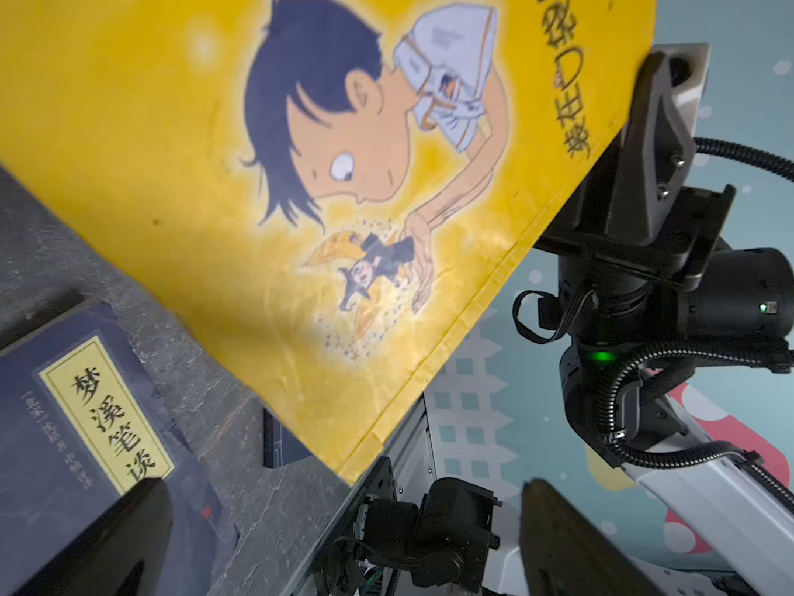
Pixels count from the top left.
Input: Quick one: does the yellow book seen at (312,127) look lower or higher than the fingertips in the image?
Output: higher
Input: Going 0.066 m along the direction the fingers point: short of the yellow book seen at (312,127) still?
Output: no
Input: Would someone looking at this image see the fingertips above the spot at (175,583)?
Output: yes
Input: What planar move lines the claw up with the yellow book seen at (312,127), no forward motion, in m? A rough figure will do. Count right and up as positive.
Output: -0.01, 0.08
